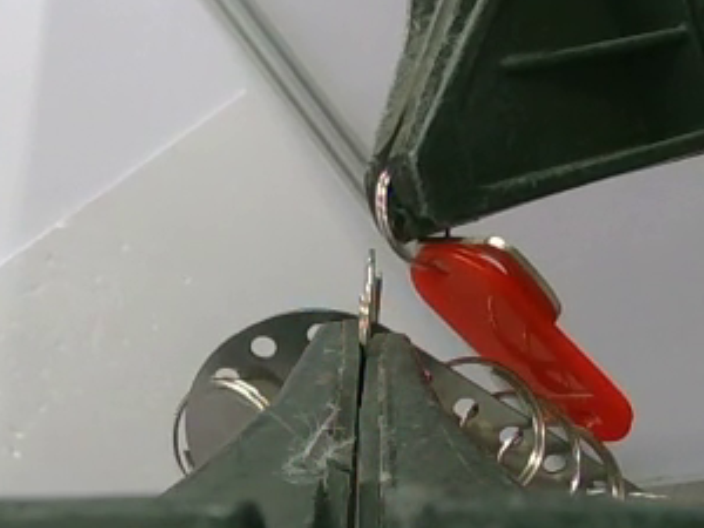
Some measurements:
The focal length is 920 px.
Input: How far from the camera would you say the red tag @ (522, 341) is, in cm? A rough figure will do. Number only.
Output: 15
